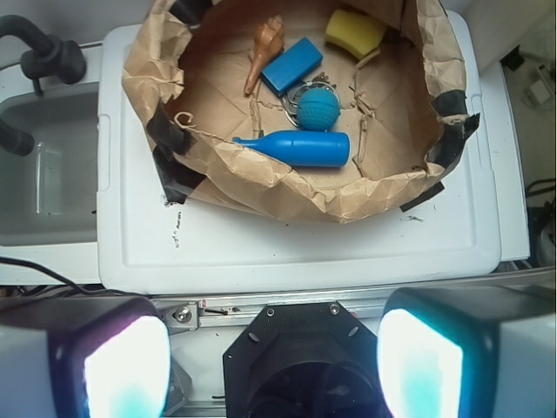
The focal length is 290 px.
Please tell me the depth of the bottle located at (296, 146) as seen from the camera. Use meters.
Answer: 0.269 meters
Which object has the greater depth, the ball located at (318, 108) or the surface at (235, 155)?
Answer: the ball located at (318, 108)
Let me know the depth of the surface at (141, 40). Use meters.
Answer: 0.206 meters
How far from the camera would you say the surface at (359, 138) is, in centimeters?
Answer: 29.6 centimeters
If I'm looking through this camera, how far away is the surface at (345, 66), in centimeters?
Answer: 30.4 centimeters
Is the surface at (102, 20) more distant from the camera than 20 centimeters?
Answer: yes
